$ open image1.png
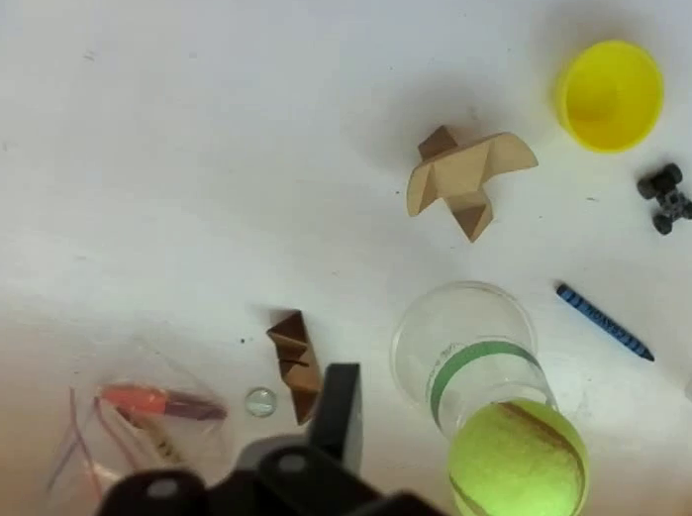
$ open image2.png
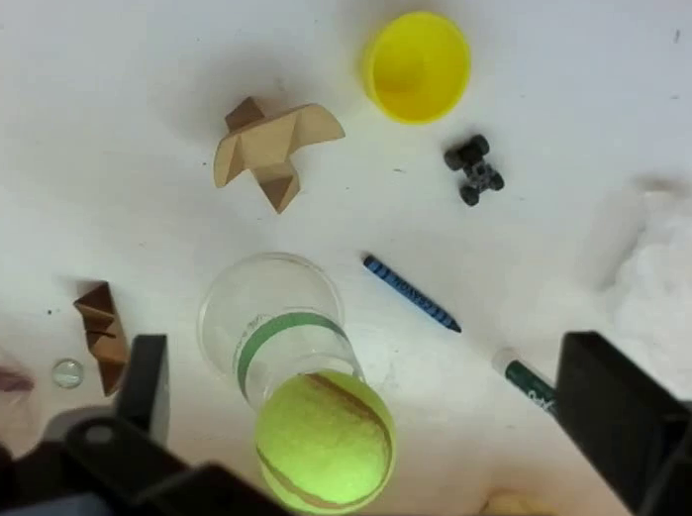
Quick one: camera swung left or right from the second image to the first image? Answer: left
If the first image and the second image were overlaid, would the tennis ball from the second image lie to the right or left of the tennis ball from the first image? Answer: left
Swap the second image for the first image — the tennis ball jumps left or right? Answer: right
